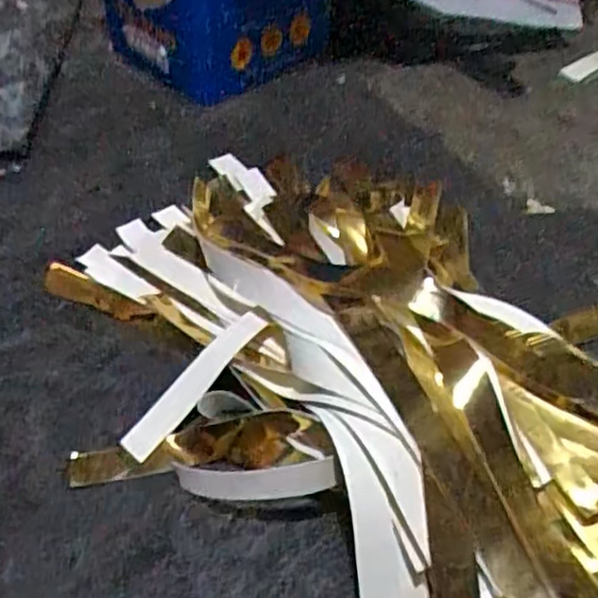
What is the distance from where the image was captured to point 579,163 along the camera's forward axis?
2.716 feet

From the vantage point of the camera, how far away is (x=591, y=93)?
0.928 metres

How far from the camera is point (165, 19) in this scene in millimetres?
834

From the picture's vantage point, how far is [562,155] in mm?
837

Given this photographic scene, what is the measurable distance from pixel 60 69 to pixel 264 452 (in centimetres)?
59.3

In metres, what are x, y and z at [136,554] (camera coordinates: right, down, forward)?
(-0.119, 0.187, 0.520)

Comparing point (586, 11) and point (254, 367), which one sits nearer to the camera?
point (254, 367)

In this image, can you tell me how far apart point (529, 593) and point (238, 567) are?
197 millimetres

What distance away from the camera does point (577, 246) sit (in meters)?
0.722

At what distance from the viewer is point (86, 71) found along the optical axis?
2.860 feet

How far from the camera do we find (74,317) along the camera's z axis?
0.669 m

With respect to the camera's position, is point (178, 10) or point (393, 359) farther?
point (178, 10)

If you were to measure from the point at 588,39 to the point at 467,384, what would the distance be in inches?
27.86

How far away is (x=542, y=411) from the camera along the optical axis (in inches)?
20.75

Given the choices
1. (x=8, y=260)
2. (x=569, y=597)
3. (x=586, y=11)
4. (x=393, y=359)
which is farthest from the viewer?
(x=586, y=11)

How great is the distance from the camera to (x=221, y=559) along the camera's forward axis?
508 millimetres

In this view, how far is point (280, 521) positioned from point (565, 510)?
7.88 inches

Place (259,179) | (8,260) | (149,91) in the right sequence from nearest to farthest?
(8,260) → (259,179) → (149,91)

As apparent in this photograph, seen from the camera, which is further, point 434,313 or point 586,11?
point 586,11

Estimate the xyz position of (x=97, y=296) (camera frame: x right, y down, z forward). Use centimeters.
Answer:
(-19.6, -0.3, 67.5)

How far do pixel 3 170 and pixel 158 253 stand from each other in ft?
0.735

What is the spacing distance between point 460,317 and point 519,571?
18.9cm

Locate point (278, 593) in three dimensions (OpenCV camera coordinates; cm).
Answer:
(-1.4, 20.3, 49.0)
